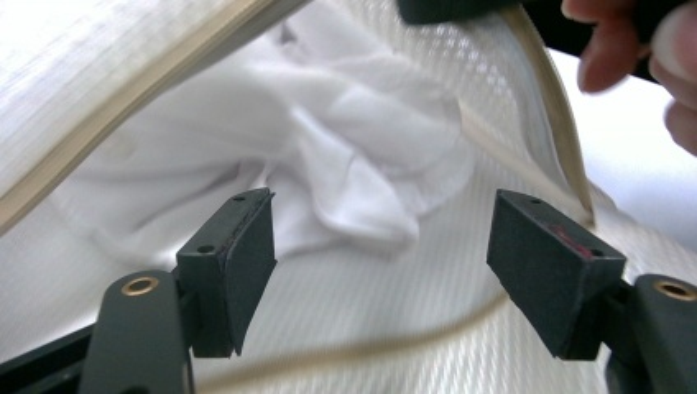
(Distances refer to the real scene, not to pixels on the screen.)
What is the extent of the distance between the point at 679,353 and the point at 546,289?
0.092ft

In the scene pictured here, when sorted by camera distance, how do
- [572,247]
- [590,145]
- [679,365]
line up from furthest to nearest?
1. [590,145]
2. [572,247]
3. [679,365]

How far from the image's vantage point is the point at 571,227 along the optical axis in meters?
0.080

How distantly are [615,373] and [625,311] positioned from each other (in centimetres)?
1.2

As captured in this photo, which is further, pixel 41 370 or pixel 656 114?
pixel 656 114

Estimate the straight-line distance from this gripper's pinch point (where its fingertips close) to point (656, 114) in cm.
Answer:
28.7

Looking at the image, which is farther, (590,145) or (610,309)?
(590,145)

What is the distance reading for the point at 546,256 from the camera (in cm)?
7.9

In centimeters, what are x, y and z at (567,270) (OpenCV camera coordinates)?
(4.4, 1.5, 7.2)

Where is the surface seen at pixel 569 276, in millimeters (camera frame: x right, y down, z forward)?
(44, 16, 71)

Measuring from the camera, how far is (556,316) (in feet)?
0.246

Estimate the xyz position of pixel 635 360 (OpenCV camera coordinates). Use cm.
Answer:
(5.0, 2.8, 6.1)

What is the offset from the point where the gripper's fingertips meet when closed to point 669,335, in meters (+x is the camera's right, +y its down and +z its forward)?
(0.039, 0.013, -0.060)

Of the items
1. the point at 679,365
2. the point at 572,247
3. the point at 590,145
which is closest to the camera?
the point at 679,365

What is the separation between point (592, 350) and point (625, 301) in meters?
0.012

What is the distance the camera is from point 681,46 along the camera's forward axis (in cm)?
7.5

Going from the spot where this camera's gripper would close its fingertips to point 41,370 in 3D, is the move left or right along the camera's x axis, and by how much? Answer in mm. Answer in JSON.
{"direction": "left", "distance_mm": 58}

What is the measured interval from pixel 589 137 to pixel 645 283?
21.9 cm

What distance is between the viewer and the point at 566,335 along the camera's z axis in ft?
0.236

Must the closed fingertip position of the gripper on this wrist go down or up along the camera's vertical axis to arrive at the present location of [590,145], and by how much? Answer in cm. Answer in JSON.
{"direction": "up", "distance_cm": 4.3}

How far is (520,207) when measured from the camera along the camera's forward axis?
0.296 ft

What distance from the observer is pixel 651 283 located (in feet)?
0.215

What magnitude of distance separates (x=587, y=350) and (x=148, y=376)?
0.079m

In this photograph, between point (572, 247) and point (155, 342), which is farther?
point (572, 247)

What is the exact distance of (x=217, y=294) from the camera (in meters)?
0.065

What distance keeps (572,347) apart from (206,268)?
73mm

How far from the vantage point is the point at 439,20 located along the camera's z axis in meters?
0.089
